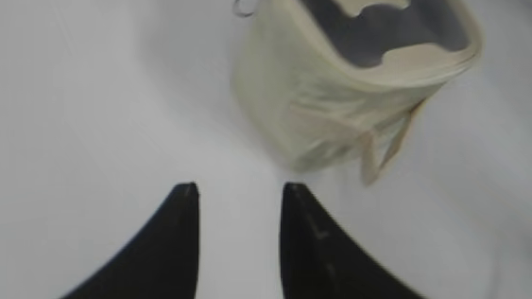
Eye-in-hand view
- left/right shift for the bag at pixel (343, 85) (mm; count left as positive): -71
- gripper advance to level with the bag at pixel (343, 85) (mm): 192
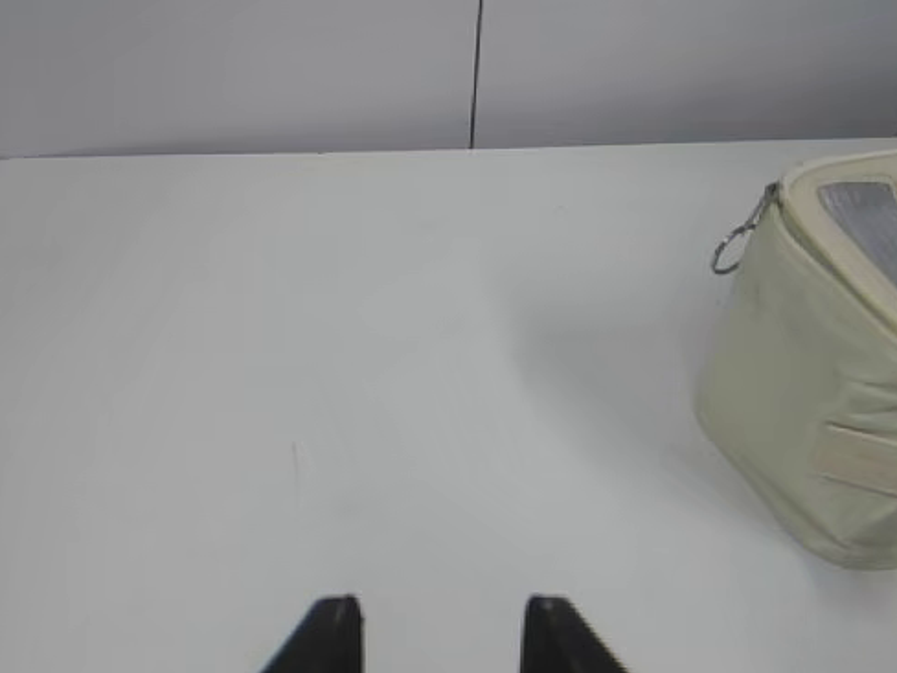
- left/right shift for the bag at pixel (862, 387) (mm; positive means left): -163
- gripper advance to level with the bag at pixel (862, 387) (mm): 229
